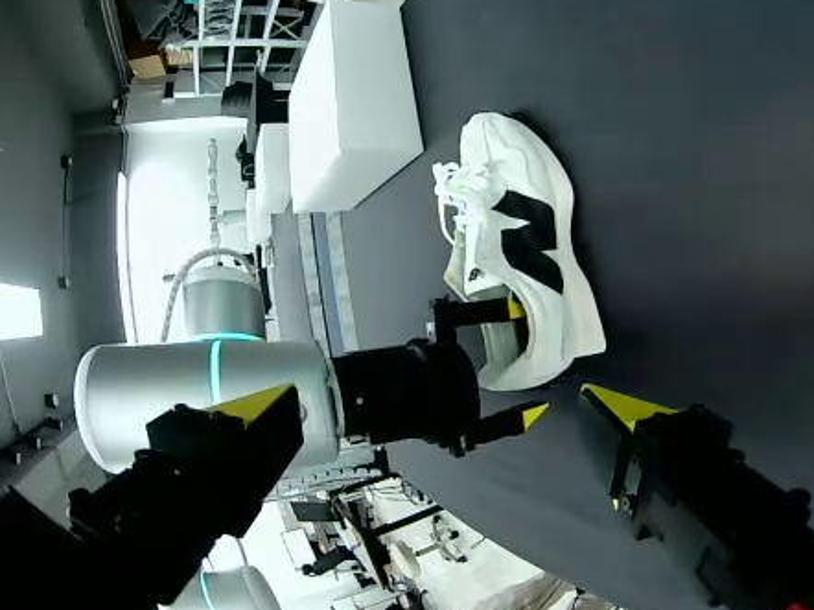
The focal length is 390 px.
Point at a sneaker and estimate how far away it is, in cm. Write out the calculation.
Position in the image: (509, 192)
Edges: (450, 263), (570, 236)
Span in pixels = sqrt((570 - 450)**2 + (263 - 236)**2) = 123 px
True span ~ 11.9 cm
Depth = focal length * true span / span in pixels = 390 * 11.9 / 123 = 37.7 cm
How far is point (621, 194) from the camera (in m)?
0.32
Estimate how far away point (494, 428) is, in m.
0.29
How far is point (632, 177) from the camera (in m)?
0.30
